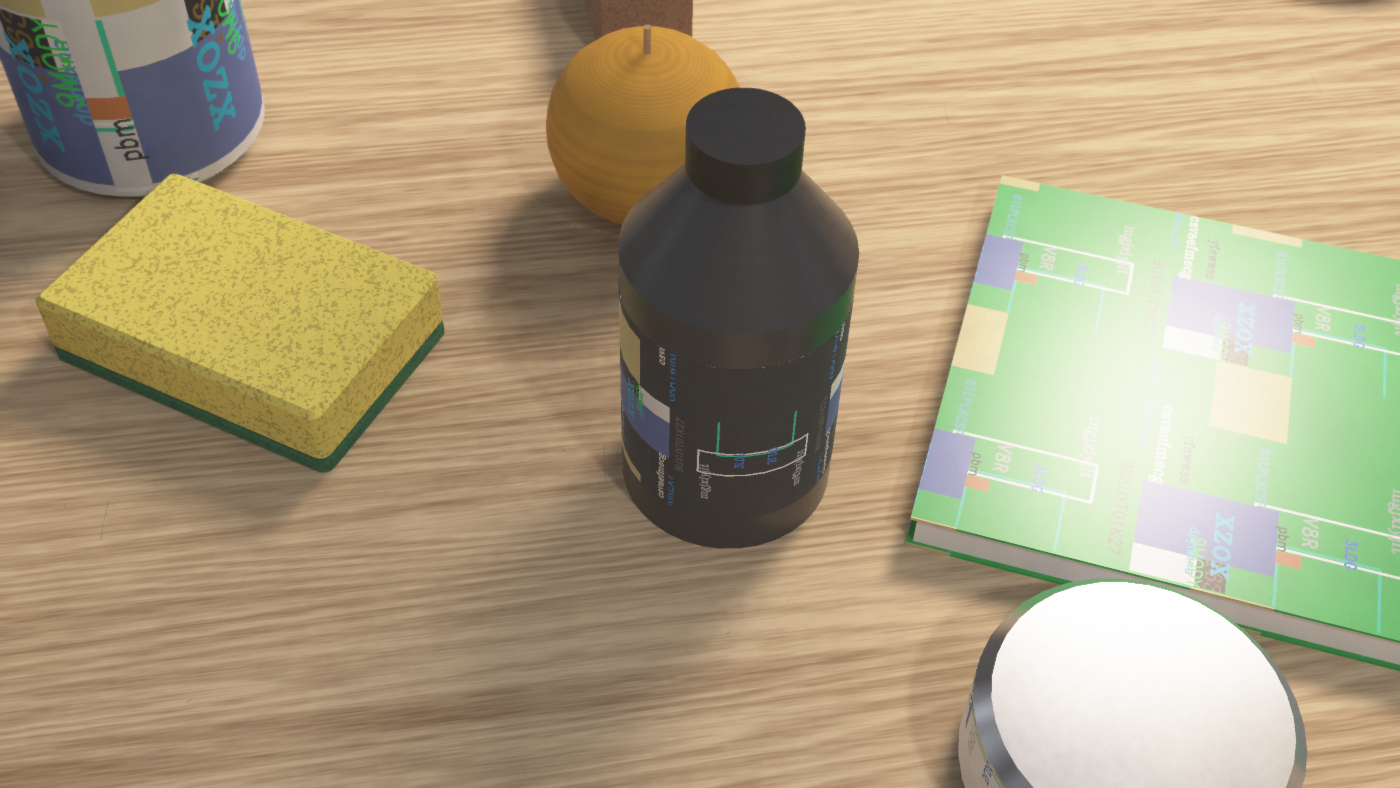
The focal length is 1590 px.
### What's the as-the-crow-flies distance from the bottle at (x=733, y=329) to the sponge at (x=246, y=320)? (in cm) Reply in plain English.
My estimate is 17.5cm.

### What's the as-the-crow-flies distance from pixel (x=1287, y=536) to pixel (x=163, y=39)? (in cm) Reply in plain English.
My estimate is 38.9cm.

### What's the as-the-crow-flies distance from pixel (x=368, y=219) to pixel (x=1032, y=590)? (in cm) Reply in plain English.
My estimate is 26.7cm.

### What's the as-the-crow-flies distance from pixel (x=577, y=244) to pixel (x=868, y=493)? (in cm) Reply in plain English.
My estimate is 14.5cm.

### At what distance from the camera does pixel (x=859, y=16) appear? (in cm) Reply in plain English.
Somewhere near 65.5cm.

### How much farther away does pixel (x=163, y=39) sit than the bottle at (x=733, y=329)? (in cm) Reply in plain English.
Looks like 11.8cm.

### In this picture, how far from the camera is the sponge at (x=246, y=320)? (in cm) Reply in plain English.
49.6cm, roughly.

